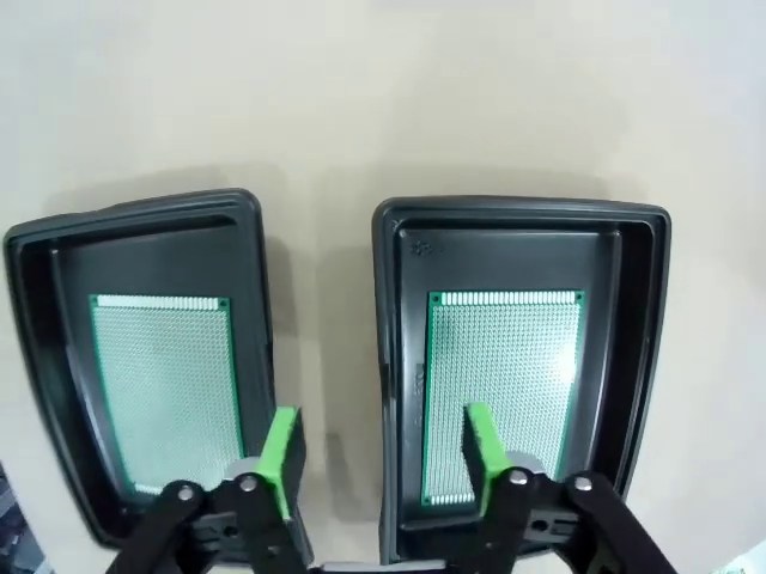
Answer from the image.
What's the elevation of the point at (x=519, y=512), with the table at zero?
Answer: 11.7 centimeters
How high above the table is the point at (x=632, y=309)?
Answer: 1.8 centimeters
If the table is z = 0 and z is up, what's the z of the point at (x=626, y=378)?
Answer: 2.2 centimeters
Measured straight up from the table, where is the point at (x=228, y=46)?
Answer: 0.0 centimeters
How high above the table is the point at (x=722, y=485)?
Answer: 0.0 centimeters
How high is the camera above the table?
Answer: 19.2 centimeters
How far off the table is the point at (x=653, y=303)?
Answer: 3.0 centimeters
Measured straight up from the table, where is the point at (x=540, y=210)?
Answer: 2.9 centimeters
